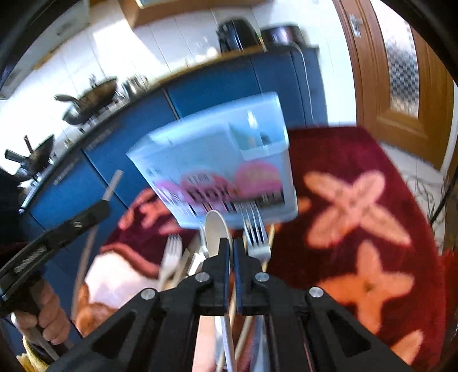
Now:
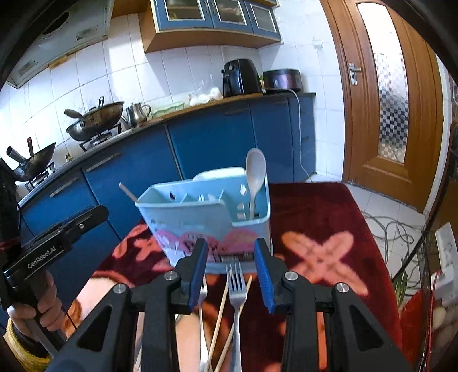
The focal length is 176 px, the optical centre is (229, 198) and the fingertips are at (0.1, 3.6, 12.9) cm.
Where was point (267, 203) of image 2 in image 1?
[283, 129]
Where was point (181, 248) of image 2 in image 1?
[185, 199]
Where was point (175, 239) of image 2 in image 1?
[176, 189]
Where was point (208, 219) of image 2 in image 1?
[211, 154]
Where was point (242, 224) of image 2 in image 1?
[255, 156]
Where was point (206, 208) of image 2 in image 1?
[207, 141]
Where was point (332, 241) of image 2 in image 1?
[363, 181]
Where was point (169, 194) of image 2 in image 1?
[167, 141]
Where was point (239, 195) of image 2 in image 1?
[248, 128]
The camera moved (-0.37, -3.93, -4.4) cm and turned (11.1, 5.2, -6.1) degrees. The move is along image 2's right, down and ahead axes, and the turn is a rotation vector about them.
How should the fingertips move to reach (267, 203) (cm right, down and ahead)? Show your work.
Match in image 1: (283, 129)
Lens distortion: too large to triangulate
Depth by eye ≈ 23.1 cm
Right of the camera = (x - centre x) × depth / focal length = (267 - 229) × 23.1 / 176 = 5.0 cm
Down from the camera = (y - centre y) × depth / focal length = (203 - 198) × 23.1 / 176 = 0.7 cm
From the fingertips = (right, down, depth) - fingertips = (5.0, 0.7, 23.1) - (0.1, 3.6, 12.9) = (4.9, -2.9, 10.2) cm
Between the fingers? no
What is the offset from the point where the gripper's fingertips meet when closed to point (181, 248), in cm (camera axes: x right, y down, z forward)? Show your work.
Match in image 1: (185, 199)
Lens distortion: too large to triangulate
Depth by eye ≈ 25.8 cm
Right of the camera ≈ -7.4 cm
Down from the camera ≈ 7.7 cm
From the fingertips = (right, down, depth) - fingertips = (-7.4, 7.7, 25.8) - (0.1, 3.6, 12.9) = (-7.5, 4.1, 12.9) cm
Between the fingers? no
